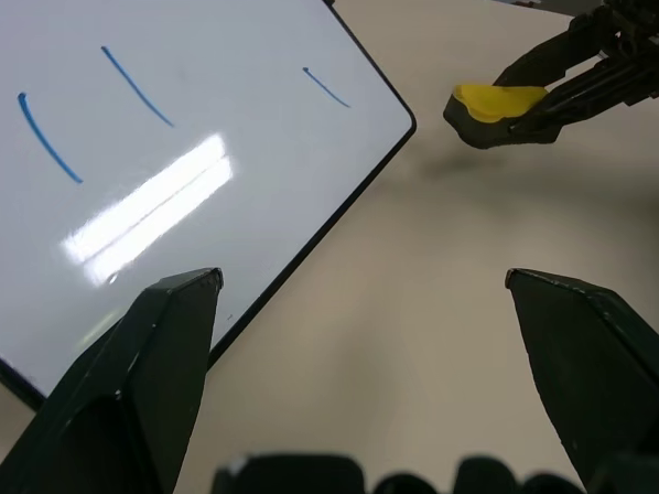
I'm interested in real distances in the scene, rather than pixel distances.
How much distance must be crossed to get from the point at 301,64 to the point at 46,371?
20.5cm

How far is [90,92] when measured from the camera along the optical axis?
0.580 ft

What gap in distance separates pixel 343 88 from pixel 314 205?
0.091 m

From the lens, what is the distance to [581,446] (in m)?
0.075

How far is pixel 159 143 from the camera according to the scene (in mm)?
189

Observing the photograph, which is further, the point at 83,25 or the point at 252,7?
the point at 252,7

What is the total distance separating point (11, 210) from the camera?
0.148 metres

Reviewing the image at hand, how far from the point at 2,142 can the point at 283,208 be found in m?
0.115

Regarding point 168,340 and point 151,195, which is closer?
point 168,340

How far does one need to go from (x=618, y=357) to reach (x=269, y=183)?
176 mm

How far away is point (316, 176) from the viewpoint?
9.35 inches

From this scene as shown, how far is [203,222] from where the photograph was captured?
19.0cm

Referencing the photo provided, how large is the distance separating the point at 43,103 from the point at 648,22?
28.7cm

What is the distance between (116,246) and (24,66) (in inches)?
3.03

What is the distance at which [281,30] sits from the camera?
258 millimetres

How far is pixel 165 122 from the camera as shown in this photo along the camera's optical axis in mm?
193

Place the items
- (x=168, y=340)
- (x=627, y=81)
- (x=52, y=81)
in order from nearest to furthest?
1. (x=168, y=340)
2. (x=52, y=81)
3. (x=627, y=81)

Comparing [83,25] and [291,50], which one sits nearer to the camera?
[83,25]

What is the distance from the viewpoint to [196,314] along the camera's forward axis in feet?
0.286

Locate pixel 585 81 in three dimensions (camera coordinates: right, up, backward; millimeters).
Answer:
(143, 93, -241)

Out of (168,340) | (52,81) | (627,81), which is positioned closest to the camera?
(168,340)

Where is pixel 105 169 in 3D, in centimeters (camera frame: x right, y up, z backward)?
(-8.9, 3.1, -17.2)

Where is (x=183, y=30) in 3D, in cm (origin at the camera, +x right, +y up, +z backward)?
(-7.2, 10.8, -21.4)
